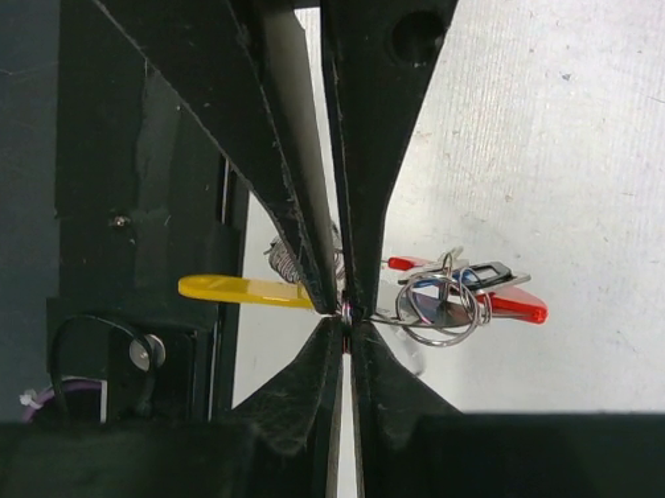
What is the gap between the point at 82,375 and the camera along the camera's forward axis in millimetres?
440

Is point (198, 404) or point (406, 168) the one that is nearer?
point (406, 168)

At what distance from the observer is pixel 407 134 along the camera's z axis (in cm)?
9.3

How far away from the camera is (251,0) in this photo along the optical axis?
7.4cm

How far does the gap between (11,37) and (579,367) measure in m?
0.507

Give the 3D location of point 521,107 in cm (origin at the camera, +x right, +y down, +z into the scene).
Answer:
(13.6, -10.2, 37.1)

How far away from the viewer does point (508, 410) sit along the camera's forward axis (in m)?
0.394

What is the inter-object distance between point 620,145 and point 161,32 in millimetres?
372

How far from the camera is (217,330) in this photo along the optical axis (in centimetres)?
42.1

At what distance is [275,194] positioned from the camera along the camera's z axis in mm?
104

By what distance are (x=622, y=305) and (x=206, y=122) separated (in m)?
0.376

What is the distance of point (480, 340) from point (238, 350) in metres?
0.191

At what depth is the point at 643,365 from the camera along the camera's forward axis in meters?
0.376

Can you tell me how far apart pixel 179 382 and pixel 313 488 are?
0.379 m

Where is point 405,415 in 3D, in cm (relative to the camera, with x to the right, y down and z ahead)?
(1.1, 2.6, 7.8)

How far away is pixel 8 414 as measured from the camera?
454 millimetres

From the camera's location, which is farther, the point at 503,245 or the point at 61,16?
the point at 61,16

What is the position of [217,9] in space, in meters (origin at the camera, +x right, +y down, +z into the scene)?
(-0.016, -0.033, 0.073)

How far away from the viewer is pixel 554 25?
0.363m

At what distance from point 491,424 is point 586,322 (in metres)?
0.393

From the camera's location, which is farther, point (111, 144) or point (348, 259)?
point (111, 144)

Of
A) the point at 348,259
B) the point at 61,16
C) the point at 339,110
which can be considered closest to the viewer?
the point at 339,110

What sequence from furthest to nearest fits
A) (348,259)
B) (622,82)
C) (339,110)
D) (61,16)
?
(61,16), (622,82), (348,259), (339,110)
